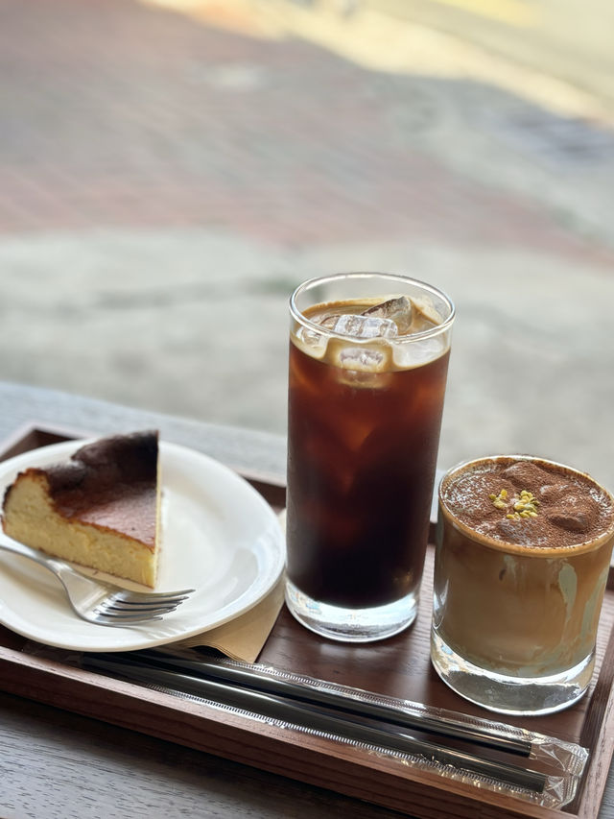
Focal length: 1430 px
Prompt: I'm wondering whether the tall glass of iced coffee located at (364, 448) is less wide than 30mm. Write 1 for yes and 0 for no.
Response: 0

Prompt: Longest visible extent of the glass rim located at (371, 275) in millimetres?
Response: approx. 64mm

